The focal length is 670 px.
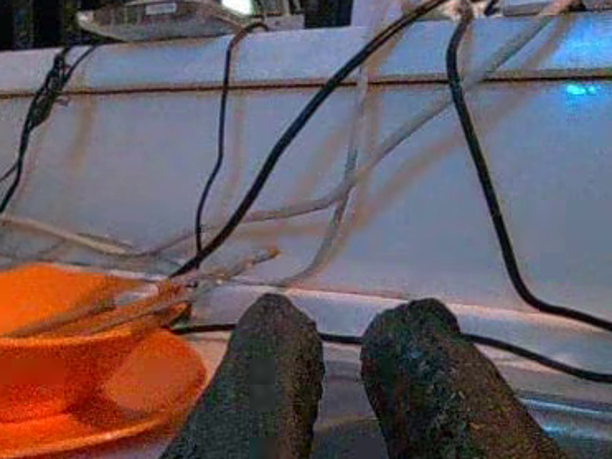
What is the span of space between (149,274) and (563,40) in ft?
1.175

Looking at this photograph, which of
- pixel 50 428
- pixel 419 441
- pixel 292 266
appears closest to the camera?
pixel 419 441

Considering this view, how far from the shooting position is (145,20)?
502 mm

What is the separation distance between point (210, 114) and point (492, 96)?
22.0 centimetres

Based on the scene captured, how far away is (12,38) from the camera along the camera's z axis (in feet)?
2.385

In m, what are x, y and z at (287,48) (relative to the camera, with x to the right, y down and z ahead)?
(-0.014, -0.132, 0.497)

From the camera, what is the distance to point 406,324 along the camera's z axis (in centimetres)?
9.4

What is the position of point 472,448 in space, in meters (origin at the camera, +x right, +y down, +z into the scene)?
(0.017, 0.022, 0.067)

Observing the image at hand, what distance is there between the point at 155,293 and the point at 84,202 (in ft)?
0.784

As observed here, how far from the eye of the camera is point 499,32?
1.390 feet

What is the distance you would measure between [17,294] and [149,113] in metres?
0.196

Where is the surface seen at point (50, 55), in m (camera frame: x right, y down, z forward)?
(-0.225, -0.152, 0.592)

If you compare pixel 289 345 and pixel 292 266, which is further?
pixel 292 266

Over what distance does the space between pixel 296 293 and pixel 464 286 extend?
13.0 cm

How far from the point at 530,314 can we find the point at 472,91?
155 millimetres

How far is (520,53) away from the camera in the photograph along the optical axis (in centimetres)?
42.6

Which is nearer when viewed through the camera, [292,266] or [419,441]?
[419,441]

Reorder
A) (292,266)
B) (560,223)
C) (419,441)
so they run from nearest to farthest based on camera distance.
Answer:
(419,441) → (560,223) → (292,266)

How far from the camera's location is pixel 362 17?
1.746 ft

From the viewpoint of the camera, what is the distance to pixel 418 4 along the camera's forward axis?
1.523 ft

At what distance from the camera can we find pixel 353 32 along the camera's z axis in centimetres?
47.3

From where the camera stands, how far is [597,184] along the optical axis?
0.427 m
